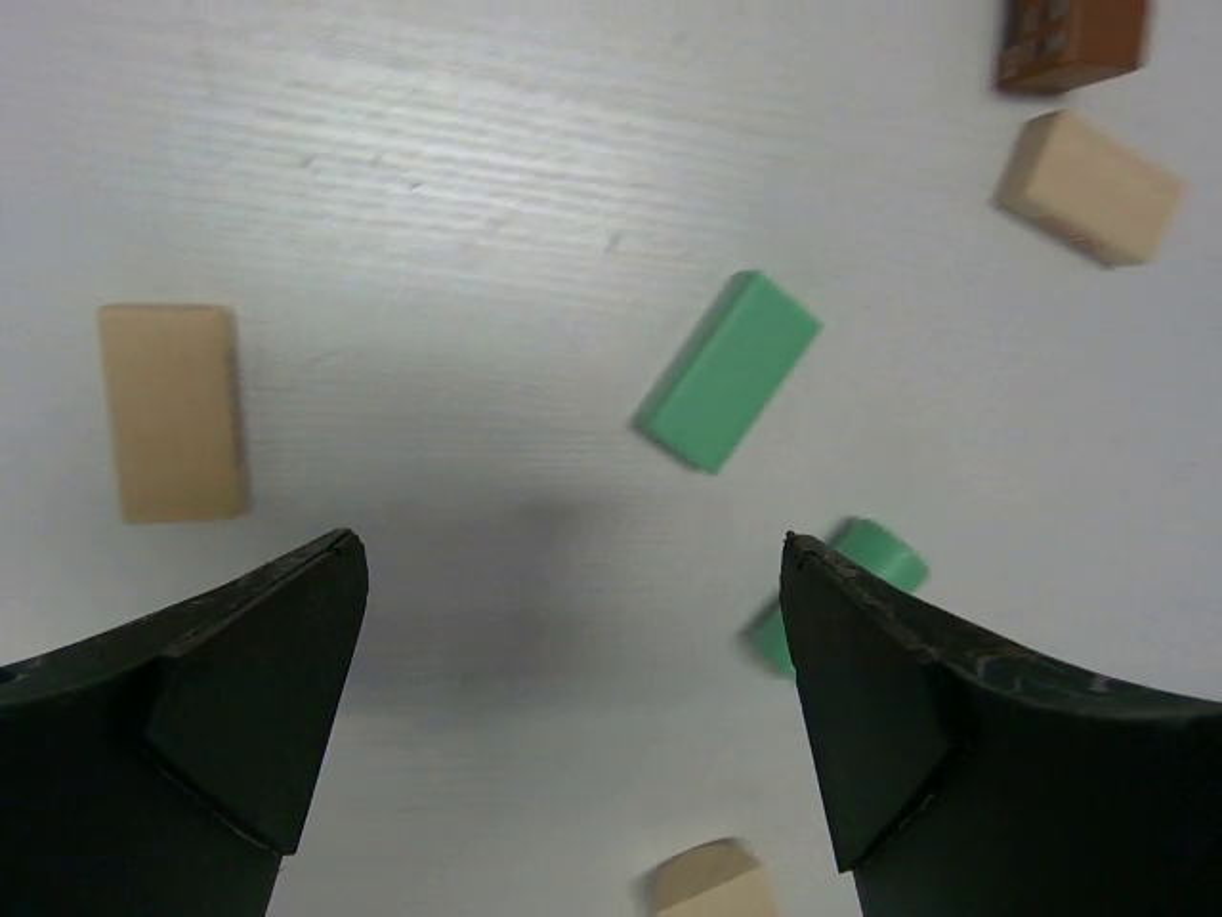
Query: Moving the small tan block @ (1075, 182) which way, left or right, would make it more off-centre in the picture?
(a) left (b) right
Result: b
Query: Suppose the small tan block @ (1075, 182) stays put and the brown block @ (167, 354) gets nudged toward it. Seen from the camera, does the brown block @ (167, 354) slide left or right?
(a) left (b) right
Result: b
